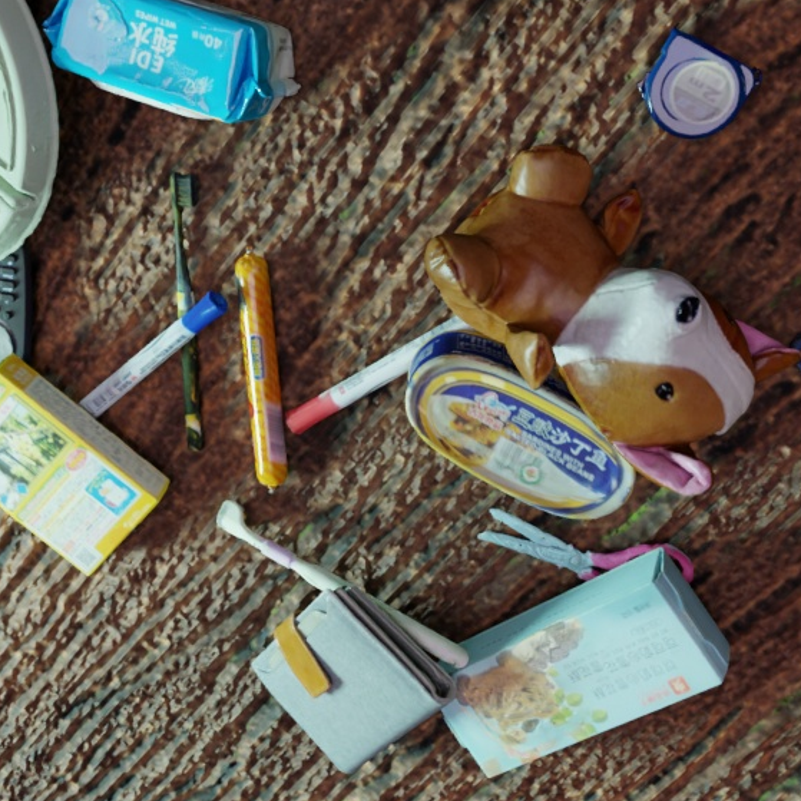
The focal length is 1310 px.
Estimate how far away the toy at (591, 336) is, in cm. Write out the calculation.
Opposite edges: (440, 234), (709, 487)
Actual size ≈ 20.5 cm
Size in pixels = √((709 - 440)² + (487 - 234)²) = 369 px
Depth = focal length × actual size / size in pixels = 1310 × 20.5 / 369 = 72.8 cm
